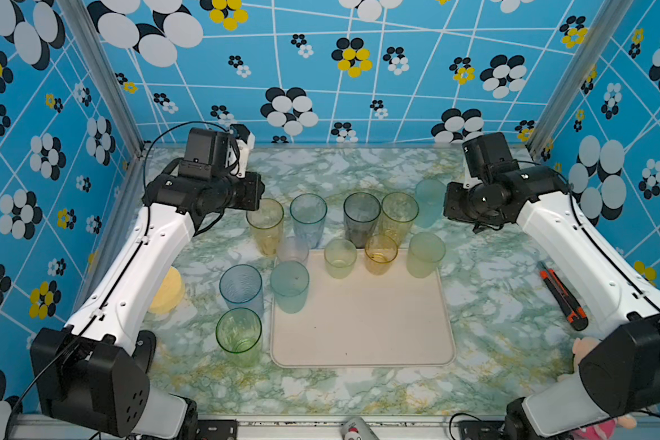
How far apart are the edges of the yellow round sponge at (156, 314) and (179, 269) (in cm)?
10.3
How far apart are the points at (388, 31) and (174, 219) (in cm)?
72.8
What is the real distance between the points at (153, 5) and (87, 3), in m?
0.147
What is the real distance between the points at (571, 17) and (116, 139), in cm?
119.2
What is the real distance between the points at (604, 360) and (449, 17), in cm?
77.7
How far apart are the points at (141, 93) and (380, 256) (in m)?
0.766
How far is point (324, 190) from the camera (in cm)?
113.1
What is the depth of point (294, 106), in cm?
117.2
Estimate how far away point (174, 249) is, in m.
0.525
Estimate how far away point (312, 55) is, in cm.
105.2
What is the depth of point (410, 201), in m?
0.941
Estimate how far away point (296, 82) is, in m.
1.106
